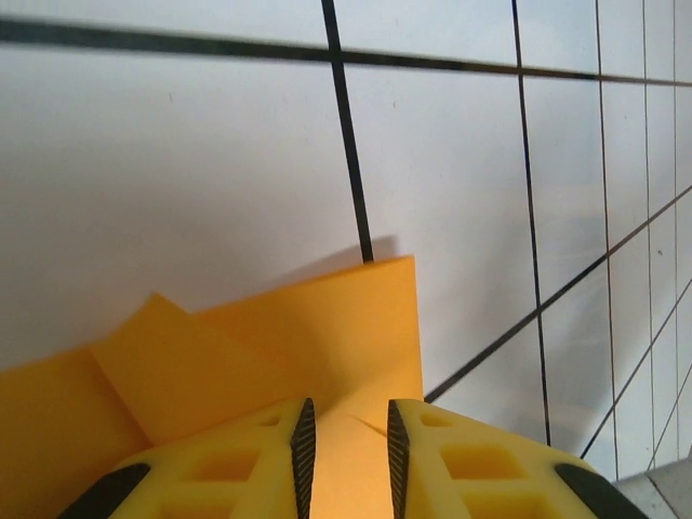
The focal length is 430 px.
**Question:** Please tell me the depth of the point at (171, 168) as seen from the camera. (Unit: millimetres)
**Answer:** 77 millimetres

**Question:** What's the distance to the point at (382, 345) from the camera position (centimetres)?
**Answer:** 11.7 centimetres

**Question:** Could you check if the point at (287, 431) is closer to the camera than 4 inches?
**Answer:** yes

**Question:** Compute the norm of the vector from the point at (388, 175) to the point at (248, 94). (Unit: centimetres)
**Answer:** 4.5 centimetres

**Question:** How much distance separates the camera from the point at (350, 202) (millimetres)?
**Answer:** 107 millimetres

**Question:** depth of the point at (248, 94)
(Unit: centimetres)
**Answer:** 8.7 centimetres

